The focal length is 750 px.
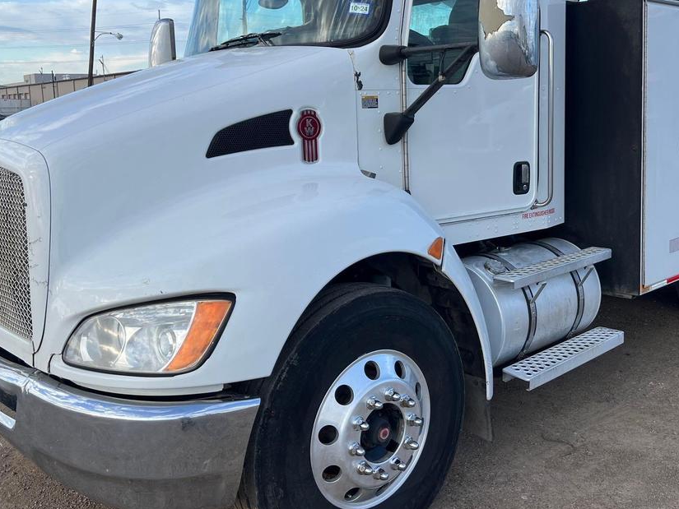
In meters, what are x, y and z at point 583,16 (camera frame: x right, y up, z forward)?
(1.40, 1.37, 4.11)

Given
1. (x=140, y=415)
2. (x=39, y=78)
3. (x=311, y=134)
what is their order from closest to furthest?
1. (x=140, y=415)
2. (x=311, y=134)
3. (x=39, y=78)

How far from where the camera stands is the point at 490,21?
9.18 ft

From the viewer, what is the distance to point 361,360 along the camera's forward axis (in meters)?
2.86

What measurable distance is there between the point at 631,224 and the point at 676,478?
139 cm

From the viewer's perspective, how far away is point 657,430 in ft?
13.3

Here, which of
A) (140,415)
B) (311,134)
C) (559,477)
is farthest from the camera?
(559,477)

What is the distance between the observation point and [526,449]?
3929 millimetres

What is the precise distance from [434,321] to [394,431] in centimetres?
47

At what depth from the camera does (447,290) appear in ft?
11.0

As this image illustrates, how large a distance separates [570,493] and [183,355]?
80.4 inches

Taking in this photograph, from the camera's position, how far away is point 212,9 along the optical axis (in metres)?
3.99

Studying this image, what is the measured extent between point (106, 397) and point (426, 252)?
4.35 feet

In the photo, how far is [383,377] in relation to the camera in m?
2.91

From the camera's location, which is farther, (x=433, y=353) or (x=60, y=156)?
(x=433, y=353)

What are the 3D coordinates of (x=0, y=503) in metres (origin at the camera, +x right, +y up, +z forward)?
(-1.56, -1.15, 3.66)

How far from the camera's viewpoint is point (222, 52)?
11.8ft

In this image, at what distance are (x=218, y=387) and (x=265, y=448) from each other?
287 millimetres

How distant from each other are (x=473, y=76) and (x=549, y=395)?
216cm

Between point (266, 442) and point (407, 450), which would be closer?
point (266, 442)

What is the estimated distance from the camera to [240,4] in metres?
3.79

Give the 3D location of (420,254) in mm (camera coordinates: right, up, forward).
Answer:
(331, 0, 3039)
